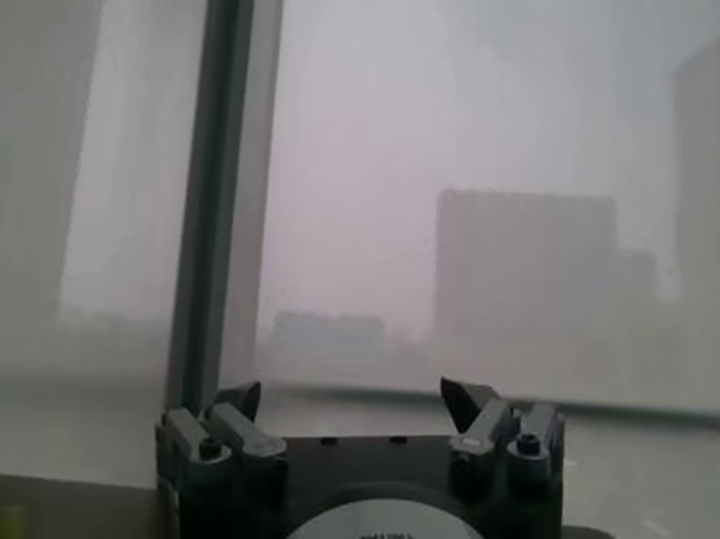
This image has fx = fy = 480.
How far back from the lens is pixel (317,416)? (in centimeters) 89.4 centimeters.
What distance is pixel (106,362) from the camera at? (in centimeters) 89.7 centimeters.
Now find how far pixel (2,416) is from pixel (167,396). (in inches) 12.4 inches.
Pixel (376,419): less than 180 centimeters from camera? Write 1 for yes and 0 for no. 1
